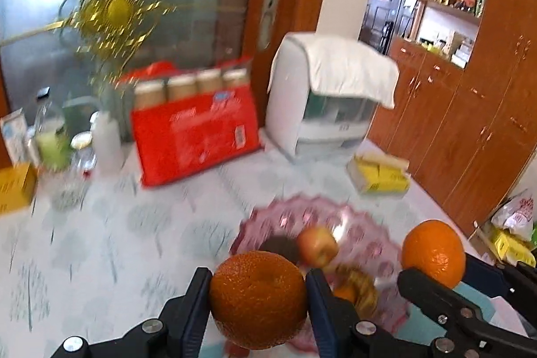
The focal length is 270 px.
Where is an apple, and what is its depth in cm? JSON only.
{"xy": [317, 243], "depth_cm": 38.9}
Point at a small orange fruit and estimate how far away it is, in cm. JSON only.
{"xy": [432, 247], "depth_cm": 12.3}
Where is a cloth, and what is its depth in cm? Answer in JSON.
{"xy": [344, 67], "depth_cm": 49.0}
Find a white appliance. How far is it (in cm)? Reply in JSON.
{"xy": [306, 123], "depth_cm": 55.6}
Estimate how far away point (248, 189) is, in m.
0.553
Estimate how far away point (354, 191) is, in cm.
60.1
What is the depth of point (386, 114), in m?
2.022
